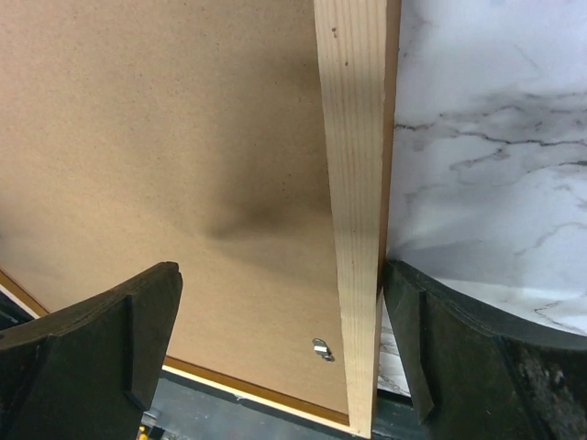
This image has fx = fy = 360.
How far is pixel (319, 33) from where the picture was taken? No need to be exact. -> Somewhere near 8 cm.
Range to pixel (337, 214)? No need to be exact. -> The depth is 12 cm.
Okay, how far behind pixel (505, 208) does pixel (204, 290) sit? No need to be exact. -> Just about 10 cm.
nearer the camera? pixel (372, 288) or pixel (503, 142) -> Pixel (503, 142), I think.
